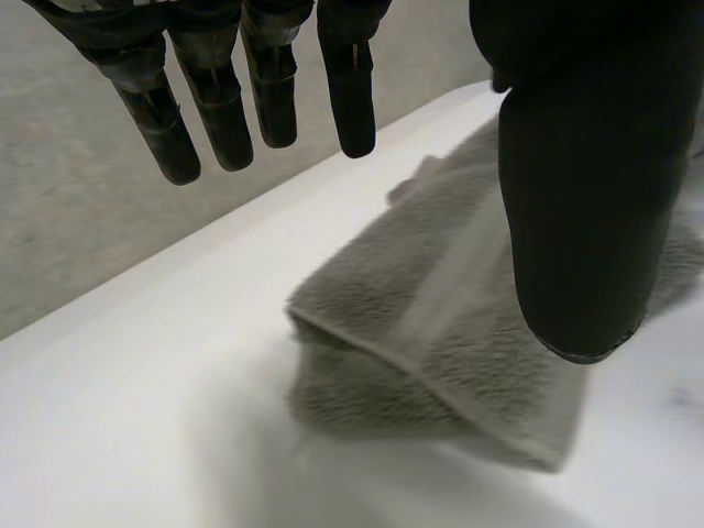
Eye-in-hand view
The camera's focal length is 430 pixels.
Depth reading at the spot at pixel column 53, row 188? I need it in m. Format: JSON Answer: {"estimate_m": 0.578}
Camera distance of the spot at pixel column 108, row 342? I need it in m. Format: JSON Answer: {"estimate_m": 0.399}
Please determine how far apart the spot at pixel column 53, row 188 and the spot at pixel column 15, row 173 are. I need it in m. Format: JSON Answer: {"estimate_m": 0.043}
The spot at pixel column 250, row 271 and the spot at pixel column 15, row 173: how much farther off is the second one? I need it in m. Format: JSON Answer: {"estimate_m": 0.128}
